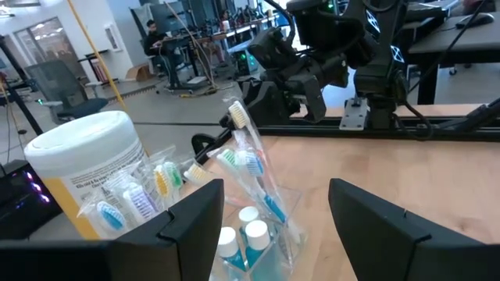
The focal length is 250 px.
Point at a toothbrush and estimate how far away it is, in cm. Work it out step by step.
Pixel: (113, 218)
Opposite edges: (98, 202), (123, 227)
Apparent size = sqrt((123 - 98)^2 + (227 - 202)^2) = 35 px
True size ≈ 2.9 cm
Distance = focal length * true size / apparent size = 250 * 2.9 / 35 = 20.7 cm
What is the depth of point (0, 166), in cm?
186.4
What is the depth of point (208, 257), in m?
0.08
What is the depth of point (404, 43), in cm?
82.8
